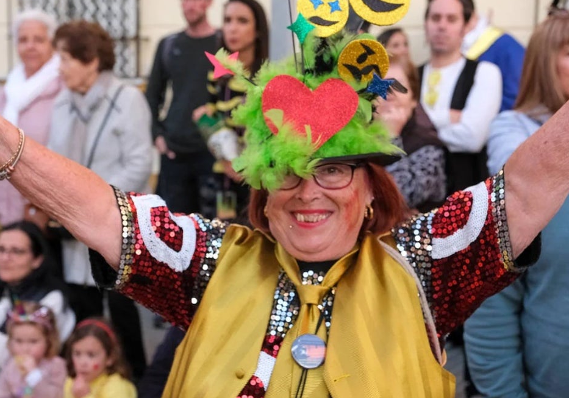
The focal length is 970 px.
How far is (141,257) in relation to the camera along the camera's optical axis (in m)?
2.39

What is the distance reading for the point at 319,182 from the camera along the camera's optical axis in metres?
2.43

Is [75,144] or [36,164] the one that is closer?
[36,164]

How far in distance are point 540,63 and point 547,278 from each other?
33.4 inches

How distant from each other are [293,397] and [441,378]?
367 millimetres

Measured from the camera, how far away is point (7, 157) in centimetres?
222

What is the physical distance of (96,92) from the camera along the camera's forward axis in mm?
5101

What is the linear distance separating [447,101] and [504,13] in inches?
75.7

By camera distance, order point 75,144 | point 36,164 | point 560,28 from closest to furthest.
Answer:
point 36,164
point 560,28
point 75,144

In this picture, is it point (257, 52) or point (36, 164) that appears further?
point (257, 52)

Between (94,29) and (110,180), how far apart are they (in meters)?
0.83

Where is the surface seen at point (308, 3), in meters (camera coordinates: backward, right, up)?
(-2.39, 0.06, 0.48)

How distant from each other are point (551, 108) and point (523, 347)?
78 cm

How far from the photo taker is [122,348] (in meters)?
4.31

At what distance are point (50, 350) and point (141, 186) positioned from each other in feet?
3.91

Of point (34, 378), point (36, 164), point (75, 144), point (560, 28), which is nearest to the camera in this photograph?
point (36, 164)

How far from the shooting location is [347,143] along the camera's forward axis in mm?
2386

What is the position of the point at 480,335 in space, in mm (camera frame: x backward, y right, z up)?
(-2835, 569, -396)

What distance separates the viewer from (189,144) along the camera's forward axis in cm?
571

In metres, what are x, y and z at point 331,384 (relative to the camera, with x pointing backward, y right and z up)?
(-2.30, 0.11, -0.44)

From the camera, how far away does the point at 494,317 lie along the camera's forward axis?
2.81 m

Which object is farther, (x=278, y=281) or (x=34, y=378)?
(x=34, y=378)

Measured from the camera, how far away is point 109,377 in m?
4.03
